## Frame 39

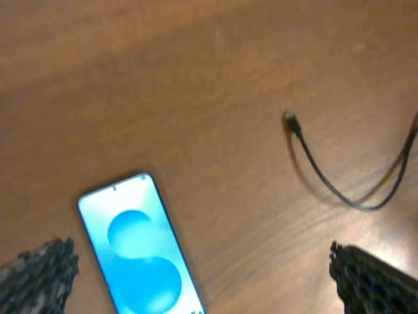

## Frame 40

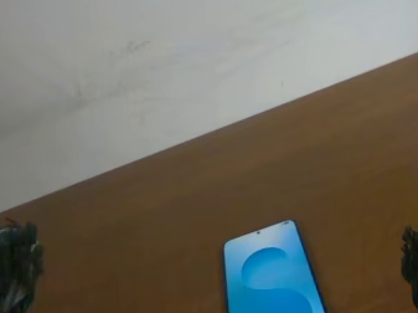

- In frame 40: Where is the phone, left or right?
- Right
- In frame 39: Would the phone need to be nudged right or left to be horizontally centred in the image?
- Right
